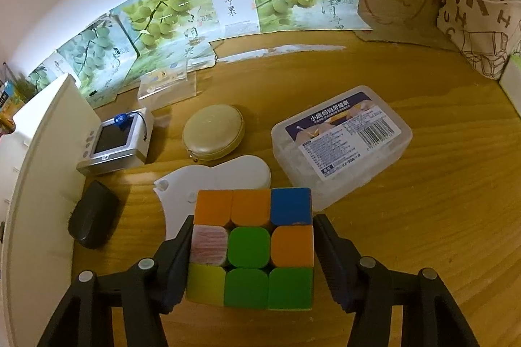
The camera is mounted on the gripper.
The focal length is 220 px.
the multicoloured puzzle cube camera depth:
8.7cm.
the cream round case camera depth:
17.5cm.
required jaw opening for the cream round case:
5.2cm.
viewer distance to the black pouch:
14.7cm.
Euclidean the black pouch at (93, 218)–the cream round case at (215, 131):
13.0cm.
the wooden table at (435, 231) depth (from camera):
11.9cm.
